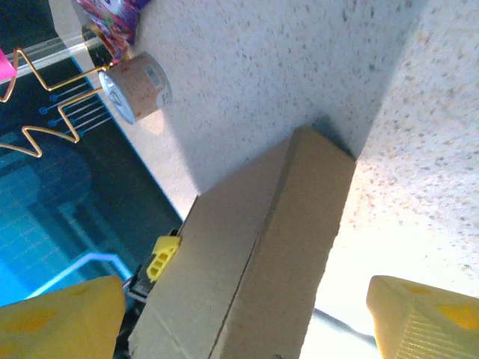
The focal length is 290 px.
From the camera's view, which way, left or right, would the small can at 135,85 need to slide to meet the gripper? right
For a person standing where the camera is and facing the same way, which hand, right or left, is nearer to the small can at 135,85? left
